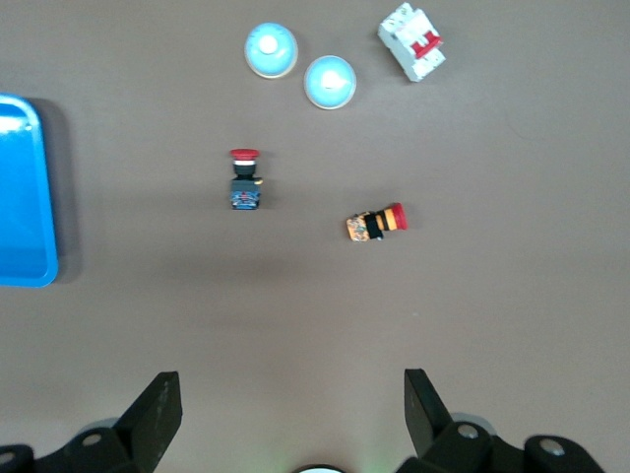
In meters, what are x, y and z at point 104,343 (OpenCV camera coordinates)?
(-0.336, 0.167, 0.598)

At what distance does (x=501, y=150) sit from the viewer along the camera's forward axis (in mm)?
503

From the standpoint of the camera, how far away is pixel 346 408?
613 mm

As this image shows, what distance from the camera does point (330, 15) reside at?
47.1 centimetres

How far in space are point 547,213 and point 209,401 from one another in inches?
23.11

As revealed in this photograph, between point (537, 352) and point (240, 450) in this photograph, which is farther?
point (240, 450)

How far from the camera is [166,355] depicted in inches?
23.58

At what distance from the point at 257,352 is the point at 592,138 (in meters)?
0.557

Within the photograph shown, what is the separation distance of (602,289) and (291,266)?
0.452 metres

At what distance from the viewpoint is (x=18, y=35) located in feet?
1.601

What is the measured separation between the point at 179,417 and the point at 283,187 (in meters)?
0.405

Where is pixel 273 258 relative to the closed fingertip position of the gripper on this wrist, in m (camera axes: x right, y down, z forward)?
(-0.053, -0.030, 0.388)

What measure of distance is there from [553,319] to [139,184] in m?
0.633

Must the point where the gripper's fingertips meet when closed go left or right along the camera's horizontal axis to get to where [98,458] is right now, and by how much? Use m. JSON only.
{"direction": "left", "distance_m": 0.045}

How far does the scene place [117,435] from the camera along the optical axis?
0.110 meters

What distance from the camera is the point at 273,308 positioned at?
1.878 feet

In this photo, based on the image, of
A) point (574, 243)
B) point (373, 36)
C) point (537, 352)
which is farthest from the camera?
point (537, 352)

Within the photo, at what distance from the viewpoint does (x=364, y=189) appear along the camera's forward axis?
52.3 cm

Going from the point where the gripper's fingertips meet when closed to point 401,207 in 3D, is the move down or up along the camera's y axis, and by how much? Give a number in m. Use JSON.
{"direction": "up", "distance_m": 0.100}

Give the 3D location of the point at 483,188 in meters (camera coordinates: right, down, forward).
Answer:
(0.227, -0.067, 0.517)

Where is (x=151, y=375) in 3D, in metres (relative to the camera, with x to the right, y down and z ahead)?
(-0.268, 0.222, 0.610)

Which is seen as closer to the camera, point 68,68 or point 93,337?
point 68,68

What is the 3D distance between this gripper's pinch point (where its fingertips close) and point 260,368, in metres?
0.465

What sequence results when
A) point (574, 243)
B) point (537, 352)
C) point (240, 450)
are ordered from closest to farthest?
point (574, 243), point (537, 352), point (240, 450)

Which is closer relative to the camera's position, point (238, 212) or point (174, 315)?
point (238, 212)

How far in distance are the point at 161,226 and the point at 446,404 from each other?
51.8 centimetres

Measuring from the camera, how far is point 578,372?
583 millimetres
